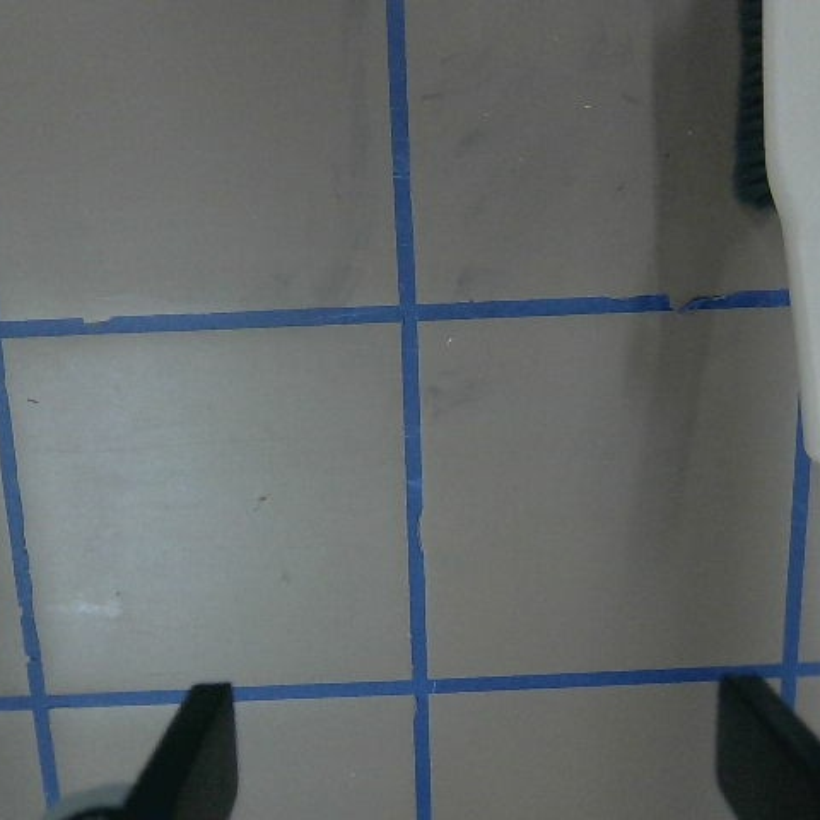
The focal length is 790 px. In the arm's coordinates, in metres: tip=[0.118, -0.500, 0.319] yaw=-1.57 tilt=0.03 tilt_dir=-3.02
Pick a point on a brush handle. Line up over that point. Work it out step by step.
Brush handle: pixel (803, 29)
Where the gripper would land: (433, 440)
Gap right in the image ≈ 0.185 m
Gap up in the image ≈ 0.213 m
Image right, in the arm's axes = (cos(yaw), sin(yaw)) = (cos(-1.57), sin(-1.57)) = (0.001, -1.000)
Image up, in the arm's axes = (-sin(yaw), cos(yaw)) = (1.000, 0.001)
Move = gap right × image right + gap up × image up = 0.185 × (0.001, -1.000) + 0.213 × (1.000, 0.001) = (0.213, -0.185) m
Target = tip + move = (0.118, -0.500) + (0.213, -0.185) = (0.331, -0.685) m
Distance to move = √(0.213² + (-0.185)²) = 0.282 m
Lined up to begin with (within 0.02 m)? 0.282 ≥ 0.02, so no
